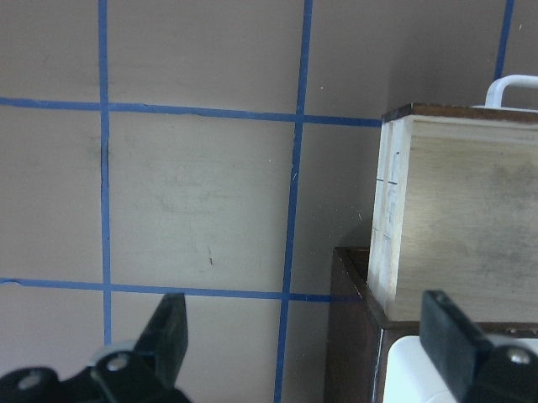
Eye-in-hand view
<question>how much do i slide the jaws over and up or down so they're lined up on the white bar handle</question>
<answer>right: 18.0 cm and up: 10.0 cm</answer>
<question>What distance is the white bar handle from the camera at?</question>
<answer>34.0 cm</answer>
